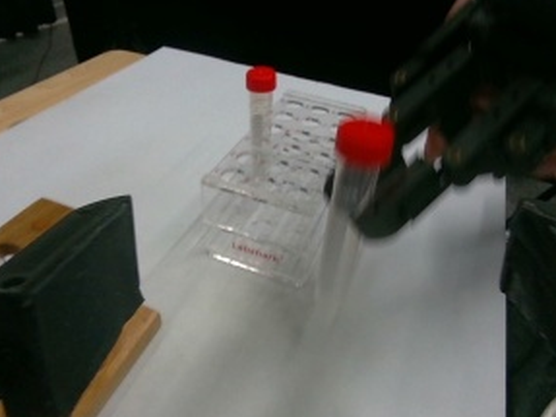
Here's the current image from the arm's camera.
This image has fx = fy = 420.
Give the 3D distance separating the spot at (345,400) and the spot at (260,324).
7.1 centimeters
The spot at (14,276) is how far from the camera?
6.7 centimeters
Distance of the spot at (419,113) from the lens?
19.4 centimeters
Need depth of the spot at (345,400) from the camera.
24.6 centimeters
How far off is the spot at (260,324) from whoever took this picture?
28.2 centimeters
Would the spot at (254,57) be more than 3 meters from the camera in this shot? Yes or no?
No
